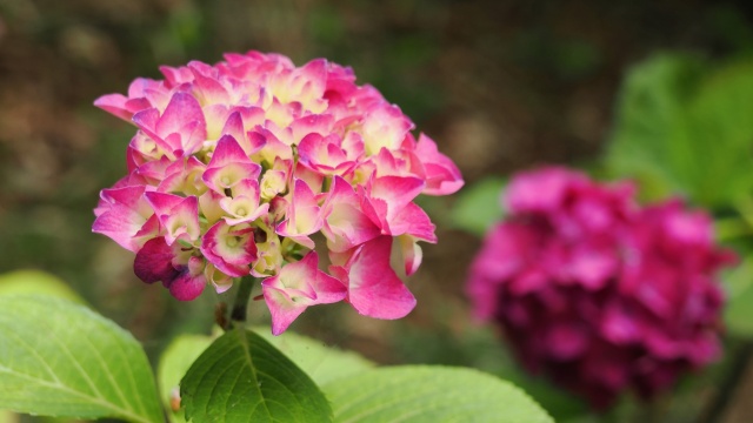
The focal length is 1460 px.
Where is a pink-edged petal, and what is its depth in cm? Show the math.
Pixel: (377, 282)
Endpoints: (362, 244), (391, 319)
Span in pixels = √((391 - 362)² + (319 - 244)²) = 80 px
Physical span ≈ 2.7 cm
Depth = focal length × physical span / span in pixels = 1460 × 2.7 / 80 = 49.3 cm
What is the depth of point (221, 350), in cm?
51.3
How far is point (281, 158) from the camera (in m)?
0.50
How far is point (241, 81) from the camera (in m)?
0.53
